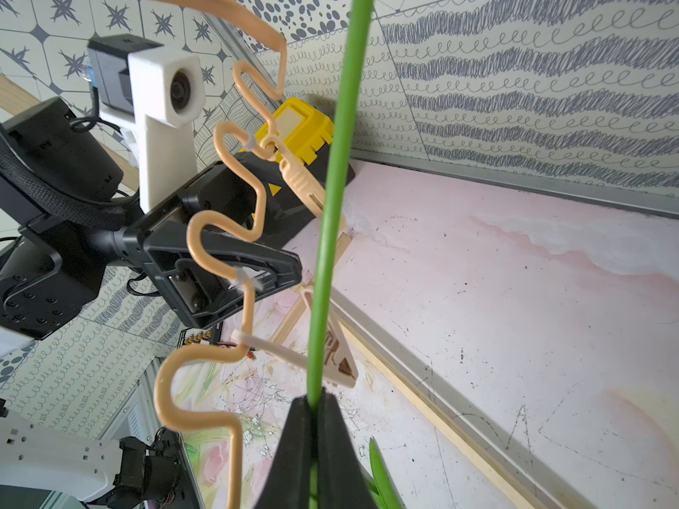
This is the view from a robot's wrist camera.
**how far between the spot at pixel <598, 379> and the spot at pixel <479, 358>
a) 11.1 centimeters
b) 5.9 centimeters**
a)

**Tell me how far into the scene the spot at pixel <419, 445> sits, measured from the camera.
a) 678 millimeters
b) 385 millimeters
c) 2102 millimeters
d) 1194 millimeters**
b)

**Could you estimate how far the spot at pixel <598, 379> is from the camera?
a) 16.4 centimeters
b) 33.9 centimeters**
b)

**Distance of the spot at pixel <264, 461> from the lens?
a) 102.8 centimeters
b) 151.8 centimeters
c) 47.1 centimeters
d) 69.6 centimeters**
c)

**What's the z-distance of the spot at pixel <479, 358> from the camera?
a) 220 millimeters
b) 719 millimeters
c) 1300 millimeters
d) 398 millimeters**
d)

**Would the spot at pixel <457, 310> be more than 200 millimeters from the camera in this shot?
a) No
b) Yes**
b)

